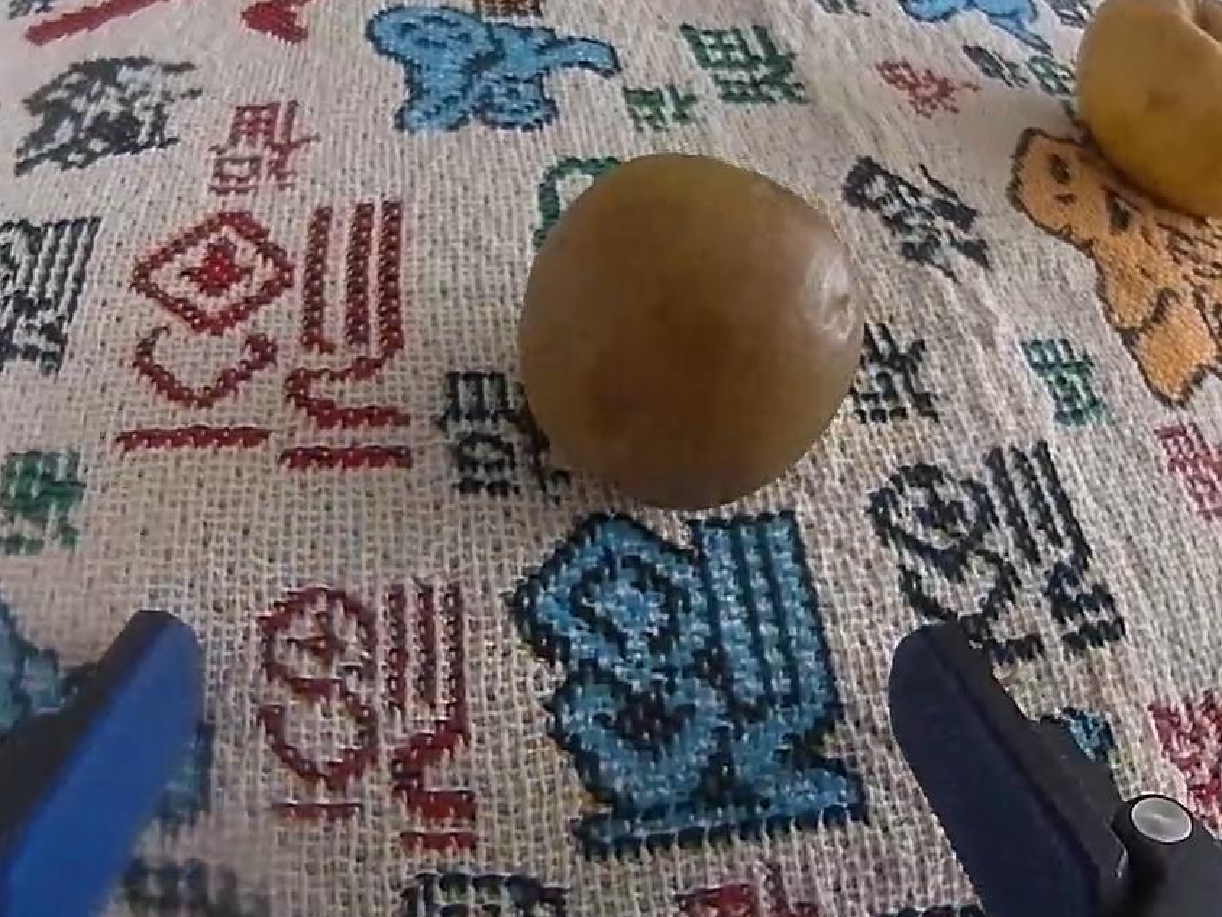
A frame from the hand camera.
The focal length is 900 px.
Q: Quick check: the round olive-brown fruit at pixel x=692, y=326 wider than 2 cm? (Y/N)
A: Y
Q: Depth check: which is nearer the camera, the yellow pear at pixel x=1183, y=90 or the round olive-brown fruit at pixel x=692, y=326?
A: round olive-brown fruit
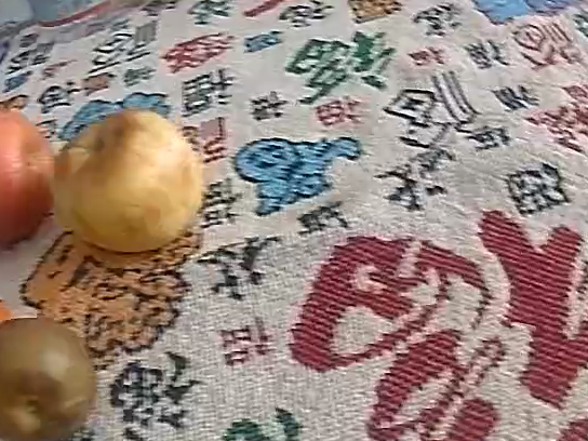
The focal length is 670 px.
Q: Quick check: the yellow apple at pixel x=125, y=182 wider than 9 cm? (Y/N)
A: N
